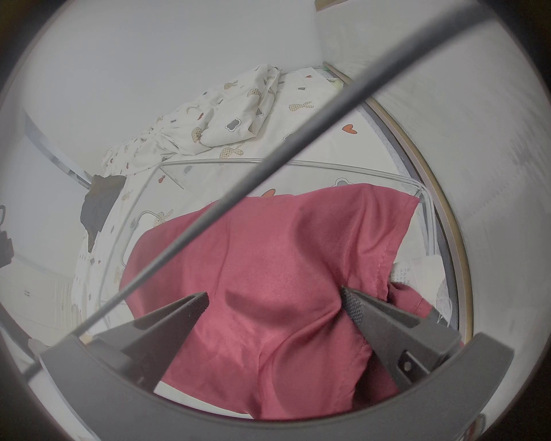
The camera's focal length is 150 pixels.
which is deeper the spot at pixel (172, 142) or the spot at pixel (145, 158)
the spot at pixel (145, 158)
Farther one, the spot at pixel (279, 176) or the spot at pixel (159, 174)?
the spot at pixel (279, 176)
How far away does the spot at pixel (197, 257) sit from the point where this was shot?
14.3 cm
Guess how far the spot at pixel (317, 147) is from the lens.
30.7 cm
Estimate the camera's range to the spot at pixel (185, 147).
42.5 cm
